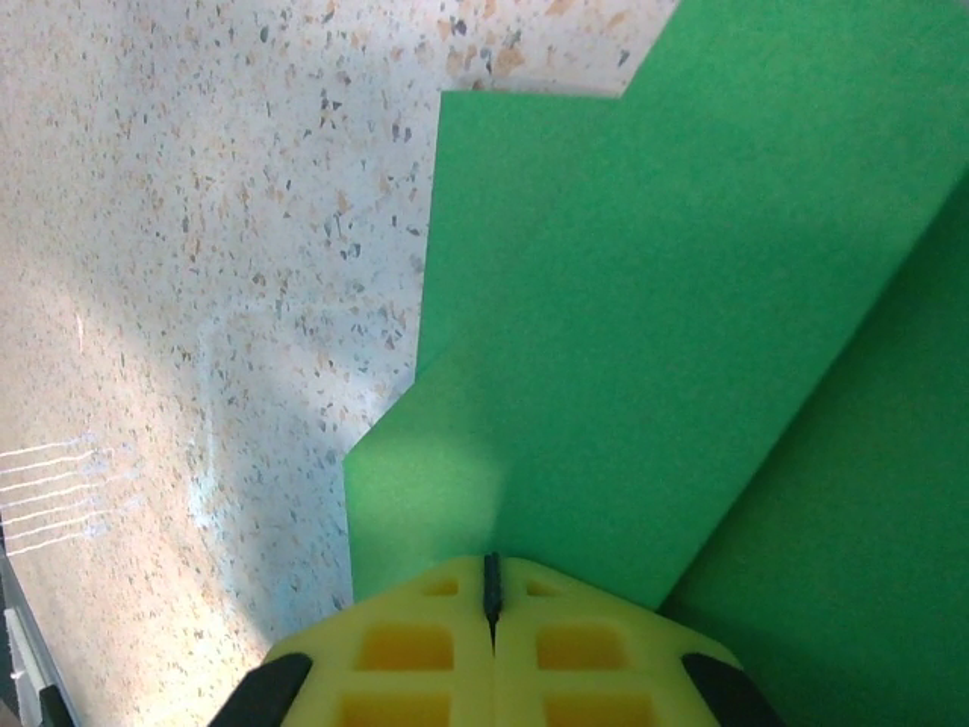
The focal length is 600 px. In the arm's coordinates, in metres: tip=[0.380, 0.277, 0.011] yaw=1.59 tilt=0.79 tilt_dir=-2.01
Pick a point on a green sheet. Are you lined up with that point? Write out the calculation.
Green sheet: at (621, 379)
Spot straight below the gripper: (508, 582)
Offset right in the image ≈ 0.024 m
Offset up in the image ≈ 0.036 m
Image right, in the arm's axes = (cos(yaw), sin(yaw)) = (cos(1.59), sin(1.59)) = (-0.019, 1.000)
Image up, in the arm's axes = (-sin(yaw), cos(yaw)) = (-1.000, -0.019)
Move = offset right × image right + offset up × image up = 0.024 × (-0.019, 1.000) + 0.036 × (-1.000, -0.019) = (-0.036, 0.023) m
Target = tip + move = (0.380, 0.277) + (-0.036, 0.023) = (0.344, 0.300) m
Length of the move = √((-0.036)² + 0.023²) = 0.043 m
Lined up (within 0.02 m)? 0.043 ≥ 0.02, so no
